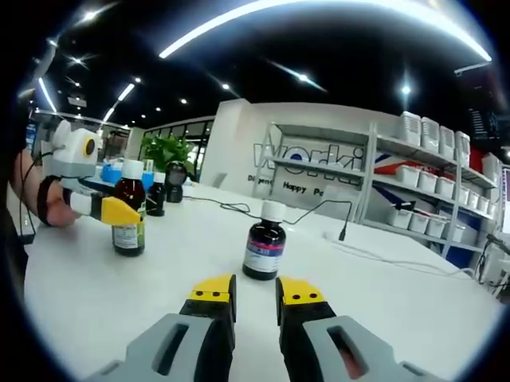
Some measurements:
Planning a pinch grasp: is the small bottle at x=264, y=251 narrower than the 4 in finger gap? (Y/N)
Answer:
Y.
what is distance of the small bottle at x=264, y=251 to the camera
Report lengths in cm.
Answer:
18.8
